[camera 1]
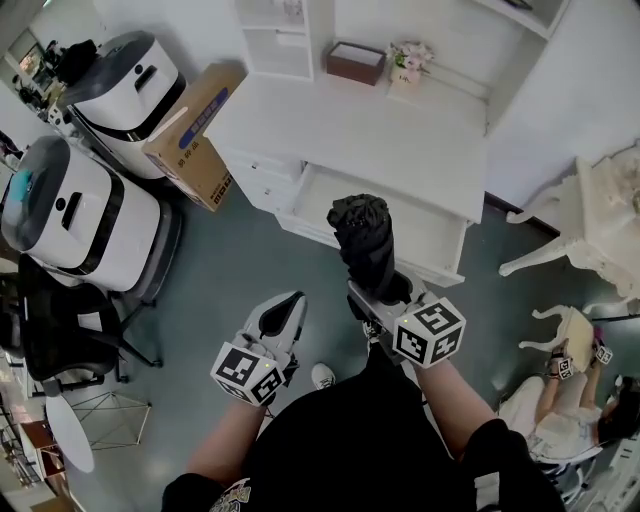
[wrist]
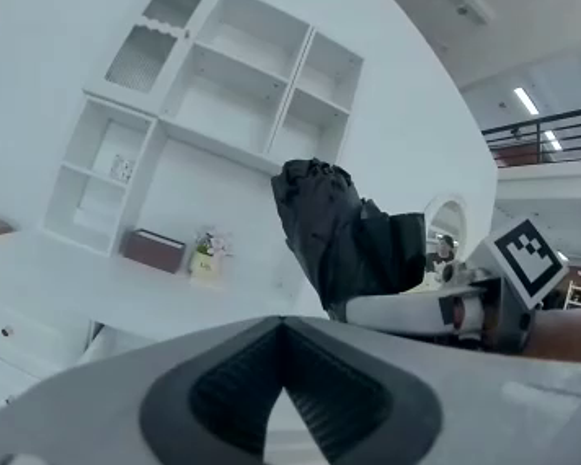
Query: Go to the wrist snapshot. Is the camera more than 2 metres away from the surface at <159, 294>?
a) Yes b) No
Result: b
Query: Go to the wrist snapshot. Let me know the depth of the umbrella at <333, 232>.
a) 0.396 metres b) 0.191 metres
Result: b
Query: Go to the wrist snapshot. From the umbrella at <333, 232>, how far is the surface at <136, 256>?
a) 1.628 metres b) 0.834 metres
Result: b
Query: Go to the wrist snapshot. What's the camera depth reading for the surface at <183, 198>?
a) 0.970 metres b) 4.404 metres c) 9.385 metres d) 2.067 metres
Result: a
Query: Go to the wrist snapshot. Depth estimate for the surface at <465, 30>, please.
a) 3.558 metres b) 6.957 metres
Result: a
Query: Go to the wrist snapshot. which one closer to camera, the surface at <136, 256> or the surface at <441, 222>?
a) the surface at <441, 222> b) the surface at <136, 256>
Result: b
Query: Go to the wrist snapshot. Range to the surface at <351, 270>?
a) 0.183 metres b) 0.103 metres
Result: a
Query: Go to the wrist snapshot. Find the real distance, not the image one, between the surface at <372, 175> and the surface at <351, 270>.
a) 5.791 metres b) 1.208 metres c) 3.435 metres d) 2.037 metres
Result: b
